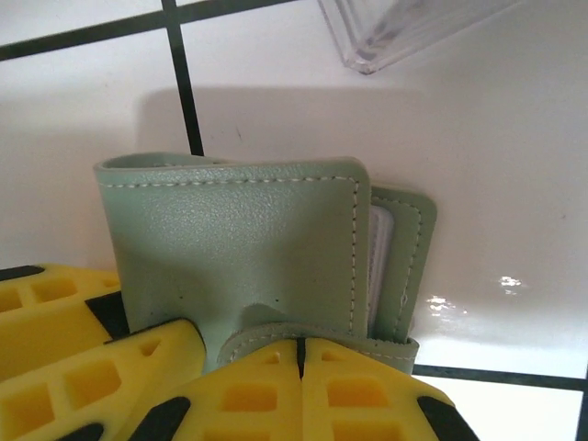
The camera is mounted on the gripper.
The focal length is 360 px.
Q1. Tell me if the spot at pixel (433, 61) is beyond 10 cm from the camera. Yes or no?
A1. no

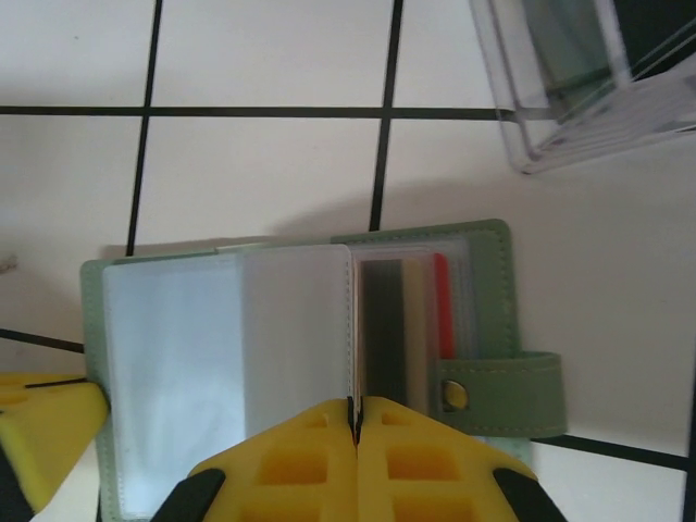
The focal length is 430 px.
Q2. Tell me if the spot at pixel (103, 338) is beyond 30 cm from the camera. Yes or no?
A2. no

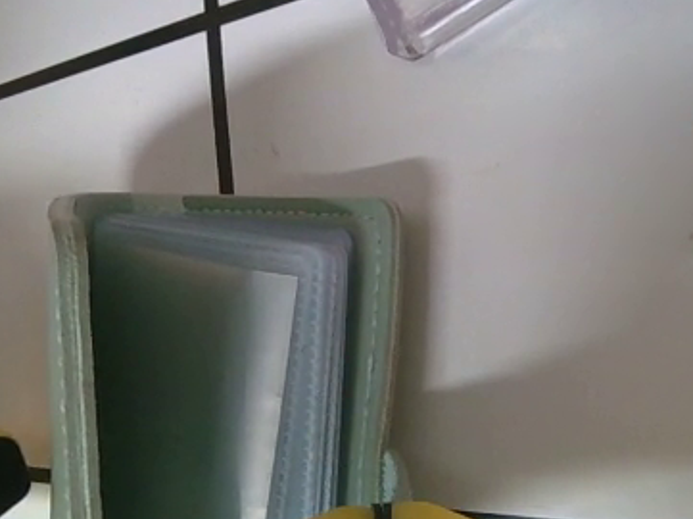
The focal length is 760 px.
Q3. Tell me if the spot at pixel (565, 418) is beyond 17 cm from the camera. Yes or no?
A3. no

